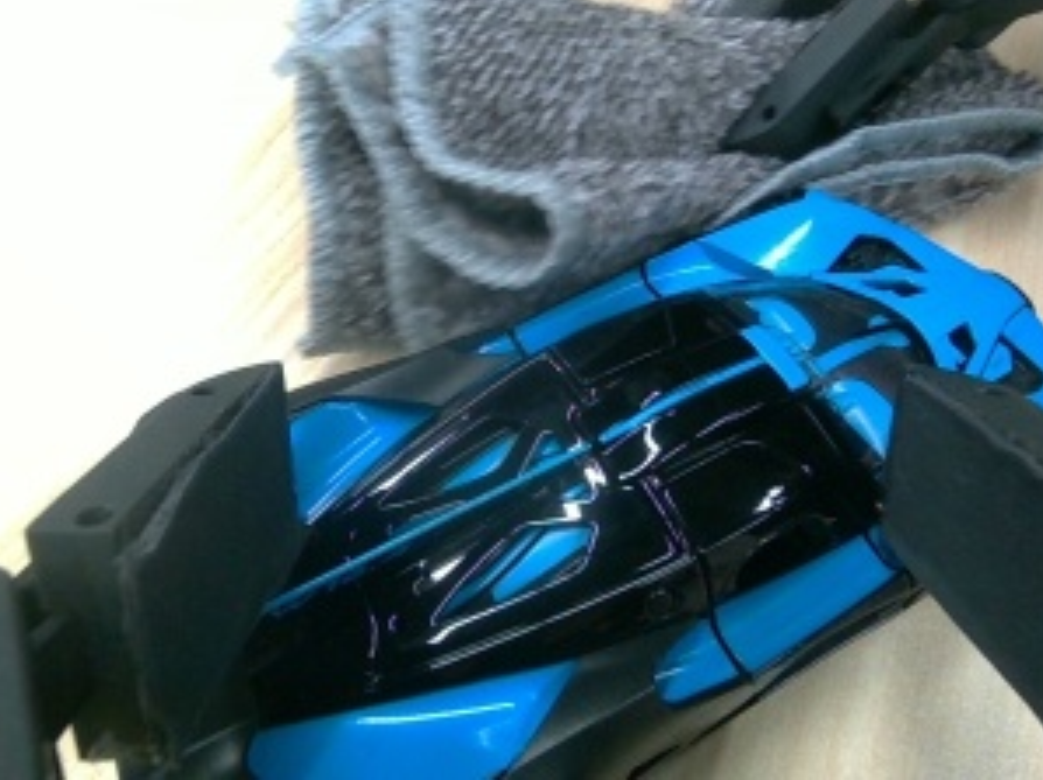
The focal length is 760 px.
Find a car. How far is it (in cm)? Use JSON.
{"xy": [589, 487], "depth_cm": 9.6}
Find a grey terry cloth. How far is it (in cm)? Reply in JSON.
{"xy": [516, 106], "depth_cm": 12.5}
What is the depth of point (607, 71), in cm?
12.9
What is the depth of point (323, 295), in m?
0.13
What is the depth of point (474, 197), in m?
0.12
